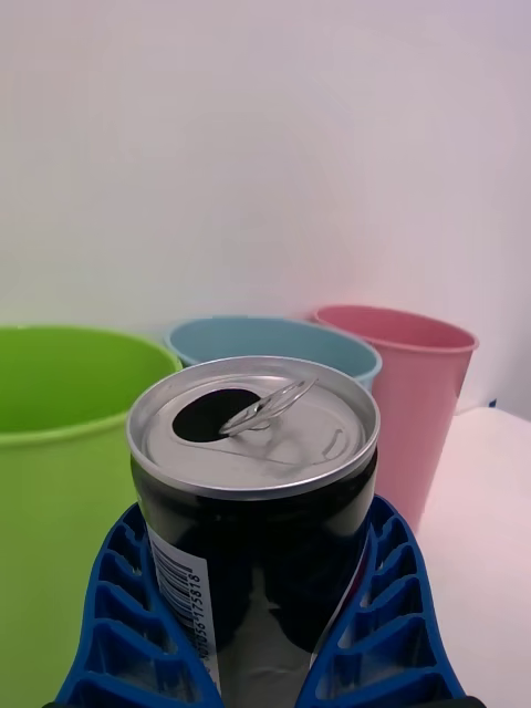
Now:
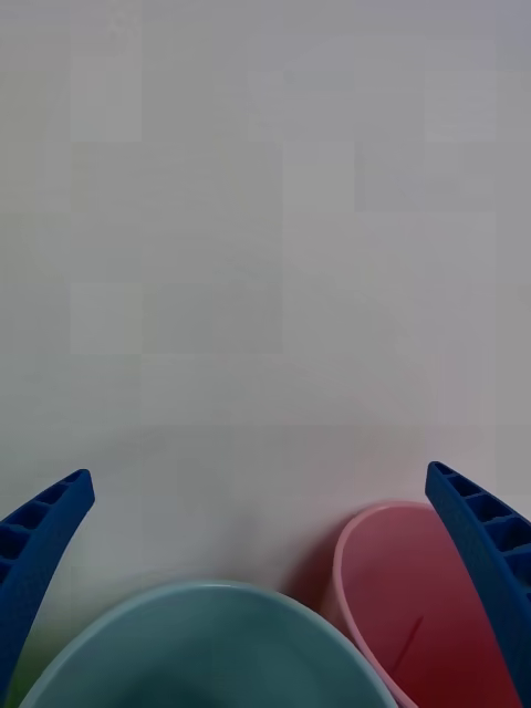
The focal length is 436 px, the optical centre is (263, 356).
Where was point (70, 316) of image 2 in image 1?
[172, 134]
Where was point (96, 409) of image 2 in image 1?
[183, 190]
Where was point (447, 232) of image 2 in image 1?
[346, 112]
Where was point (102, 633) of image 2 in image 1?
[194, 325]
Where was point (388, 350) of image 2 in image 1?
[325, 182]
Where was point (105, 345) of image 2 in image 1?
[187, 152]
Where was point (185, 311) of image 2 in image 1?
[221, 139]
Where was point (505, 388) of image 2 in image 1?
[404, 228]
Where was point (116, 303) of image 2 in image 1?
[191, 130]
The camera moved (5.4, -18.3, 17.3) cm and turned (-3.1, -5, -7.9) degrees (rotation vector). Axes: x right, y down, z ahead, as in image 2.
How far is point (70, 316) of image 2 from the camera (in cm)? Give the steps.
In image 1: (172, 134)
Lens distortion: small
Without the rotation = (172, 134) rotated by (3.1, 5, 7.9) degrees = (242, 98)
Disparity in y = 98 - 316 = -218 px
Pixels from centre = 98 - 356 = -258 px
Depth = (focal length * move down - pixels from centre * move ahead) / disparity = (436 * (-18.3) - (-258) * 17.3) / (-218) = (-7978.8 - (-4463.4)) / (-218) = -3515.4 / (-218) = 16.1 cm
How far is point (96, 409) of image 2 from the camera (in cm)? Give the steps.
In image 1: (183, 190)
Lens distortion: small
Without the rotation = (183, 190) rotated by (3.1, 5, 7.9) degrees = (246, 157)
Disparity in y = 157 - 409 = -252 px
Pixels from centre = 157 - 356 = -199 px
Depth = (focal length * move down - pixels from centre * move ahead) / disparity = (436 * (-18.3) - (-199) * 17.3) / (-252) = (-7978.8 - (-3442.7)) / (-252) = -4536.1 / (-252) = 18.0 cm
